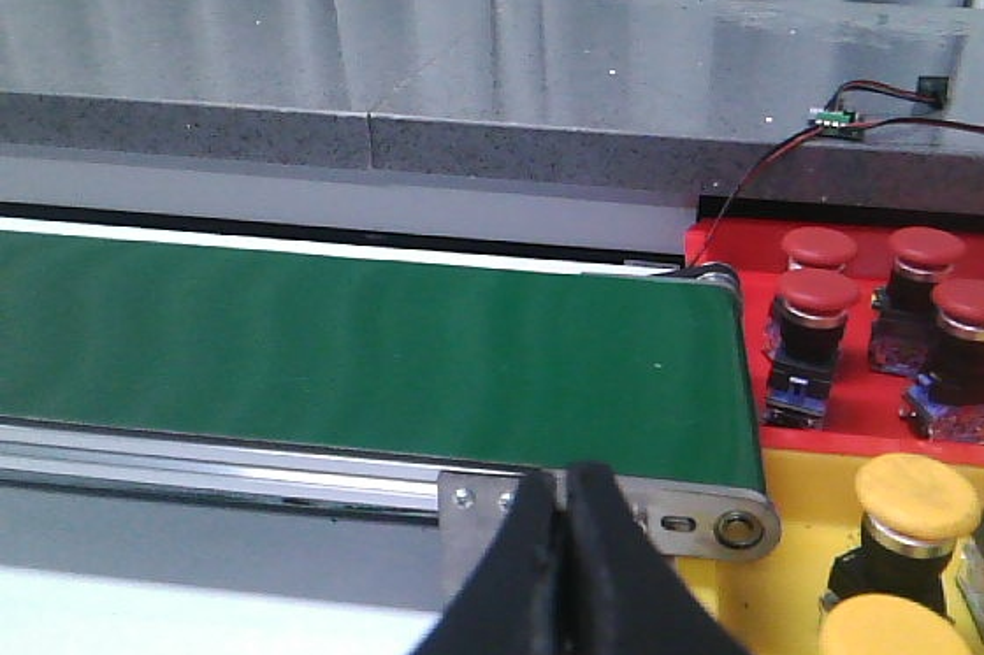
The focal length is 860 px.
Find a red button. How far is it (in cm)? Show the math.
Pixel: (810, 244)
Edge pixels: (782, 247), (856, 247)
Span in pixels = 856 - 782 = 74 px
Actual span ≈ 3.6 cm
Distance = focal length · actual span / span in pixels = 860 · 3.6 / 74 = 41.8 cm
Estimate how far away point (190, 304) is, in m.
0.384
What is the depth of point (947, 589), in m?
0.338
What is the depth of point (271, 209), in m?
0.617
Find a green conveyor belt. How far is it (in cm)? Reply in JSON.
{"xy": [239, 345], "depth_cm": 35.6}
